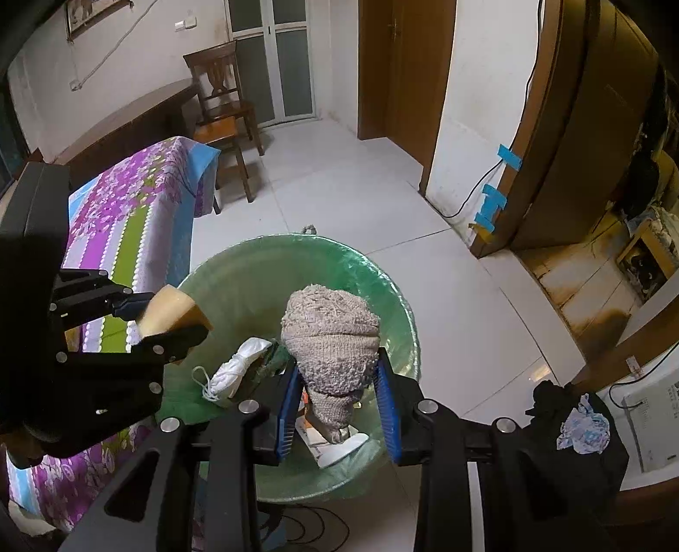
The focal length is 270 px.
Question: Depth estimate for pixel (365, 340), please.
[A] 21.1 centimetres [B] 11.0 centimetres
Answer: B

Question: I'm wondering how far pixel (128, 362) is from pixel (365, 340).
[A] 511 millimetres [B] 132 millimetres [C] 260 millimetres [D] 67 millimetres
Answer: B

